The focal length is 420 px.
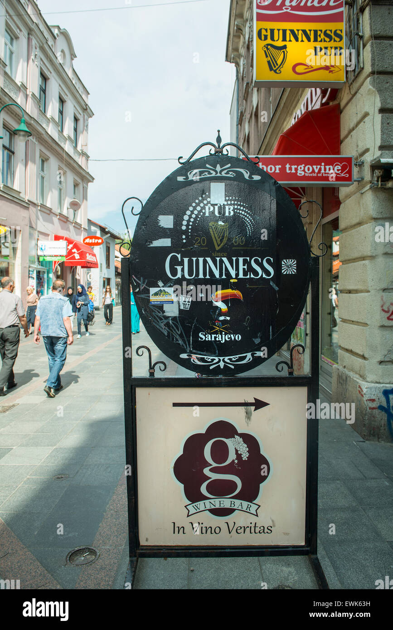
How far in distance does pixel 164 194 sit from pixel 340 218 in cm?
430

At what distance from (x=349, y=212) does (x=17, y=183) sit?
51.2 feet

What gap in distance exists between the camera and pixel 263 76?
212 inches

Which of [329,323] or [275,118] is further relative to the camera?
[275,118]

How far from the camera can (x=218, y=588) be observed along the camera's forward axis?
240 cm

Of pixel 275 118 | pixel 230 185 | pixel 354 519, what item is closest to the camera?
pixel 230 185

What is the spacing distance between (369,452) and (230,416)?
9.35 feet

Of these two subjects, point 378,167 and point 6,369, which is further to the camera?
point 6,369

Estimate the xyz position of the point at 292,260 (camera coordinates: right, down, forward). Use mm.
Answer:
(516, -295, 2244)

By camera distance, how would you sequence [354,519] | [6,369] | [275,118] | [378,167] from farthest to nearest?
[275,118] > [6,369] > [378,167] > [354,519]

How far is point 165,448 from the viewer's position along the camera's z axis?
2326mm

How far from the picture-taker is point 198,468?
232cm

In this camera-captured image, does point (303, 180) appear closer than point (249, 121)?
Yes

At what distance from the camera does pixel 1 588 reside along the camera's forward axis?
95.3 inches

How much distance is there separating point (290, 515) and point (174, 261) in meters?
1.55

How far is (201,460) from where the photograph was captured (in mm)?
2316

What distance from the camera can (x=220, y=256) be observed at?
2.21 m

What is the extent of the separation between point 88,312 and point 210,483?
13959 millimetres

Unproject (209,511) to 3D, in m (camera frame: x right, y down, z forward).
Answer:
(0.07, 1.09, 2.31)

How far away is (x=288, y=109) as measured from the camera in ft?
29.7

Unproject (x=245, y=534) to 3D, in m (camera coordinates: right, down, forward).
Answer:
(0.27, 1.22, 2.31)

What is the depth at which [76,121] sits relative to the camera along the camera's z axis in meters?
26.2

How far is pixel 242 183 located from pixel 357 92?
390cm
